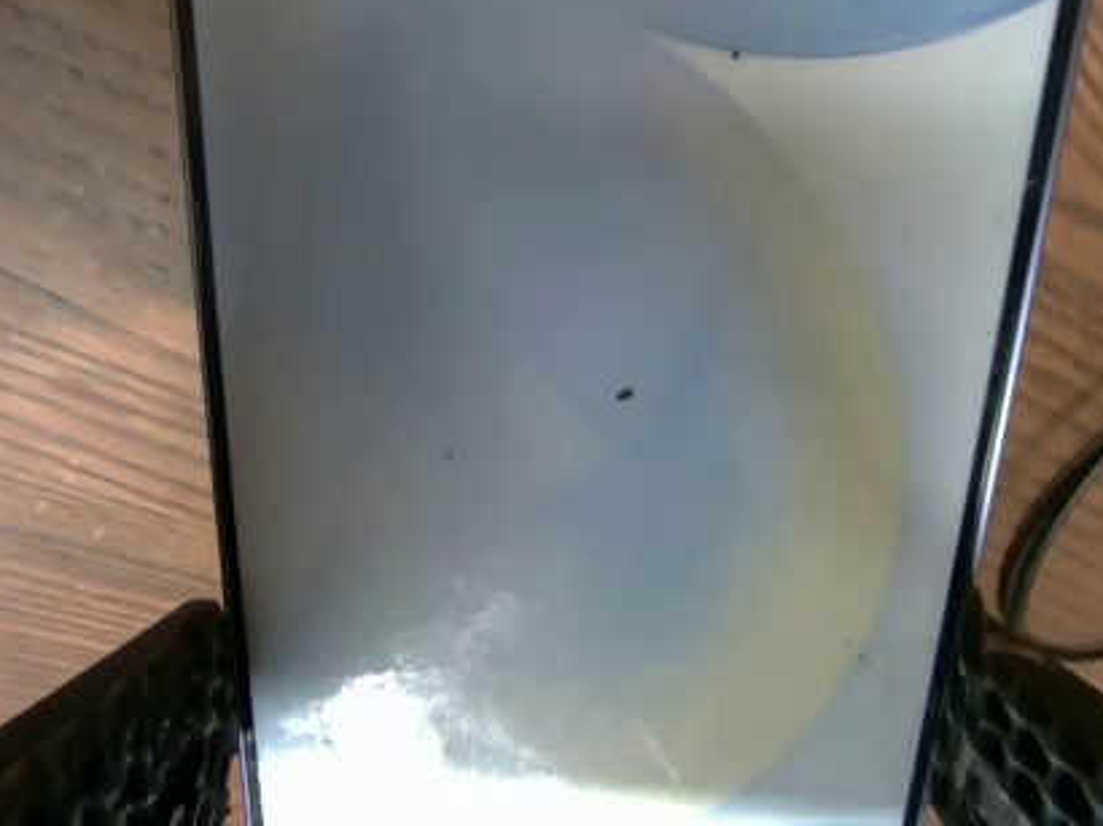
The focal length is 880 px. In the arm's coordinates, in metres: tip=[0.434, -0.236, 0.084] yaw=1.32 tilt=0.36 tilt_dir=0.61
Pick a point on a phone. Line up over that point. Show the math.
Phone: at (628, 103)
Spot straight below the gripper: (594, 652)
Gap right in the picture: about 0.007 m
Gap up in the picture: about 0.056 m
Picture right, in the arm's axes = (cos(yaw), sin(yaw)) = (cos(1.32), sin(1.32)) = (0.248, 0.969)
Picture up, in the arm's axes = (-sin(yaw), cos(yaw)) = (-0.969, 0.248)
Move = gap right * picture right + gap up * picture up = 0.007 * (0.248, 0.969) + 0.056 * (-0.969, 0.248) = (-0.053, 0.021) m
Target = tip + move = (0.434, -0.236) + (-0.053, 0.021) = (0.381, -0.215) m
Length of the move = sqrt((-0.053)^2 + 0.021^2) = 0.057 m
Lined up to begin with (within 0.02 m)? 0.057 >= 0.02, so no
